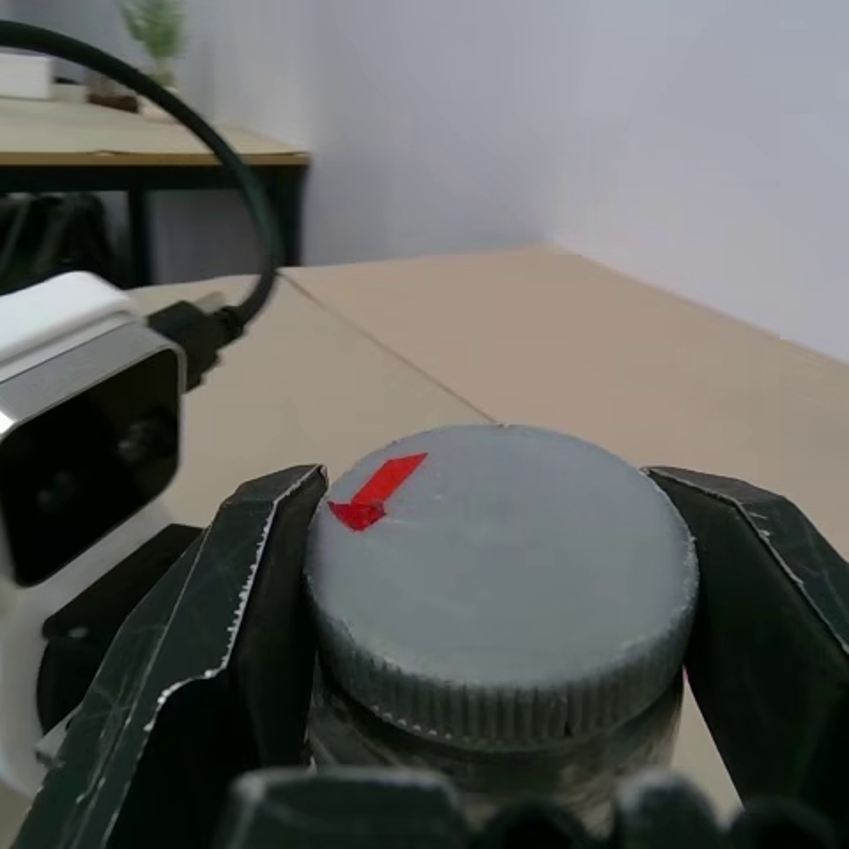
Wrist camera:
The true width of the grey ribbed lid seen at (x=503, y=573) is 42 millimetres.
